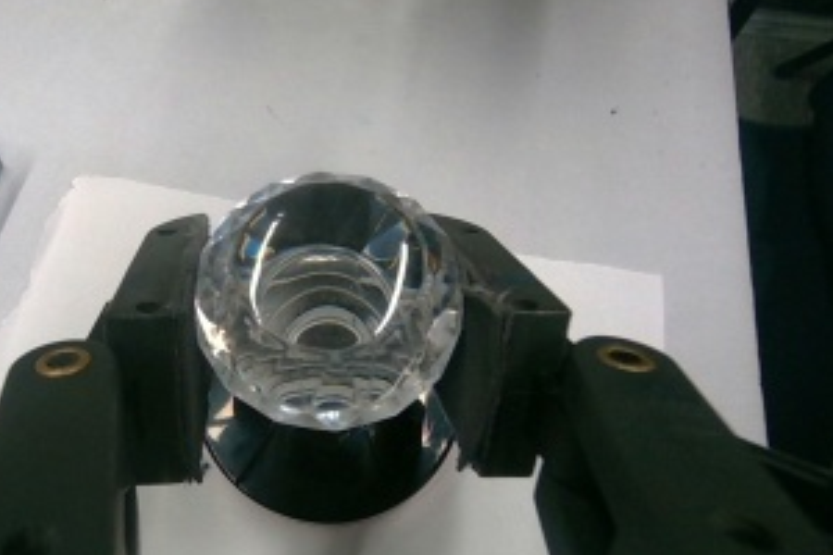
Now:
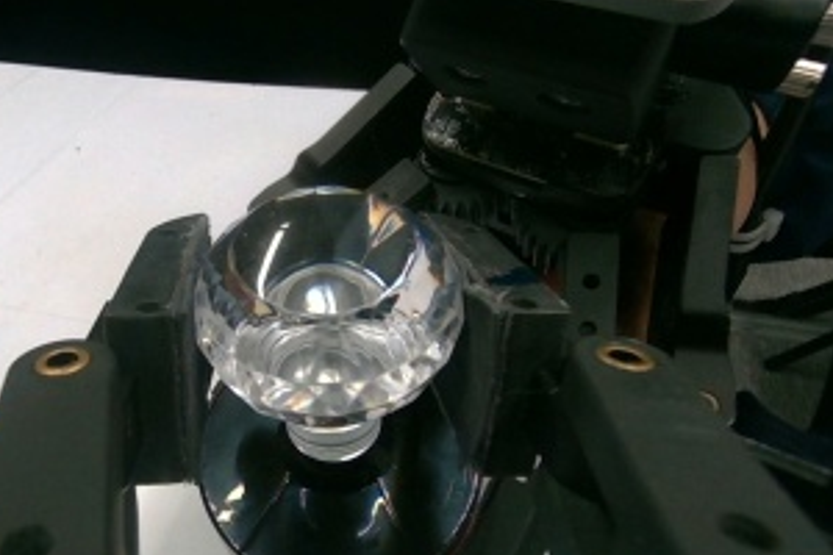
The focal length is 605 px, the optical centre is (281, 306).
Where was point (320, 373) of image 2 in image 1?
moved
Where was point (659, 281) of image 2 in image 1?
out of view
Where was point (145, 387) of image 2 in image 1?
on the gripper
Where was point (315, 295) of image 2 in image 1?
moved
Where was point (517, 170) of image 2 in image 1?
out of view
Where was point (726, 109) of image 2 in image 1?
out of view
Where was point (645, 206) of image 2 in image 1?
out of view
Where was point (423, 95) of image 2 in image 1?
out of view
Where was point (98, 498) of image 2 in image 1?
on the gripper
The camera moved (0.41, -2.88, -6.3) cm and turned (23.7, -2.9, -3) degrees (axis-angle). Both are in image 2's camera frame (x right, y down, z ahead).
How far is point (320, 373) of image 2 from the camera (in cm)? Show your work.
Same point in image 1: it moved, so can't triangulate
Depth by eye ≈ 7.4 cm
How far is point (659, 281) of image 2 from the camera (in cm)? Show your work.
Same point in image 1: out of view, so can't triangulate
Depth by eye ≈ 12.8 cm
